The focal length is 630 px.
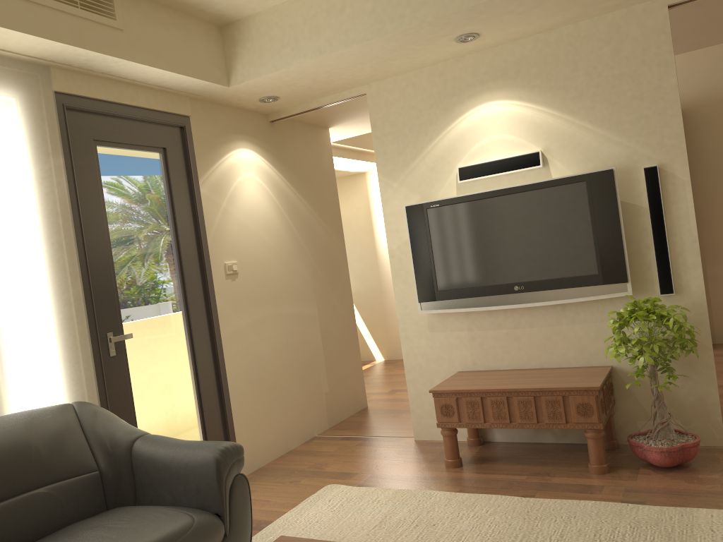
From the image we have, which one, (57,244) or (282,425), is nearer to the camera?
(57,244)

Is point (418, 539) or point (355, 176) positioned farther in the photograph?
point (355, 176)

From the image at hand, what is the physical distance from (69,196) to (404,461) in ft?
8.51

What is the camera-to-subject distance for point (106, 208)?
360 cm

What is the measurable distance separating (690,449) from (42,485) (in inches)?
124

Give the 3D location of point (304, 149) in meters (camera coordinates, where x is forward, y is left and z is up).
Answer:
(5.38, 0.49, 1.04)

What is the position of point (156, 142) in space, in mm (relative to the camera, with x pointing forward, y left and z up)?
(3945, 1292, 812)

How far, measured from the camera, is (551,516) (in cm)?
301

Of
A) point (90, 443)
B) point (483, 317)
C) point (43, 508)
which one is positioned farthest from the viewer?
point (483, 317)

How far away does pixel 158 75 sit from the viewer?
371cm

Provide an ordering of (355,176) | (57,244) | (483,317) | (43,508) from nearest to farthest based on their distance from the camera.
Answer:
1. (43,508)
2. (57,244)
3. (483,317)
4. (355,176)

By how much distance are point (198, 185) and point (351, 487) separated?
2.19 meters

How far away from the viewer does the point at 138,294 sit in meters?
3.73

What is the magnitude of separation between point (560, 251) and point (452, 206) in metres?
0.75

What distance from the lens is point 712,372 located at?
360 cm

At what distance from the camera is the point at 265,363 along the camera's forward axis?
15.1 ft

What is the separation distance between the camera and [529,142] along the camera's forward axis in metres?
3.99

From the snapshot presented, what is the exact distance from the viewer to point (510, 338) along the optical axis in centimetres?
416

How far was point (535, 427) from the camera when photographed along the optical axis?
359 cm

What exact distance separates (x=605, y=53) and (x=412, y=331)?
218 cm

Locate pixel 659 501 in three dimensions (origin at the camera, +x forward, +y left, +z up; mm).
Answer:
(3016, -1437, -1111)

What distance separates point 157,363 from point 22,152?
4.62ft

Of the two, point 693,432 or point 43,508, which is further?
point 693,432
